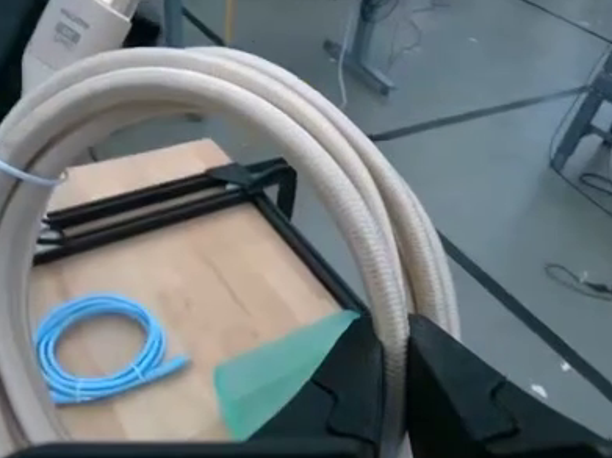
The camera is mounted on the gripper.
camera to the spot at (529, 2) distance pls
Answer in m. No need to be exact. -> The spot at (529, 2) lies at roughly 5.05 m from the camera.
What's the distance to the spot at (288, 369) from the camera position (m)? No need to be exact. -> The range from the camera to the spot at (288, 369) is 0.60 m.
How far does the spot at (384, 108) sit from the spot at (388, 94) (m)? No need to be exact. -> The estimated distance from the spot at (384, 108) to the spot at (388, 94) is 0.19 m.
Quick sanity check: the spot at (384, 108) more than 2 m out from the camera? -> Yep
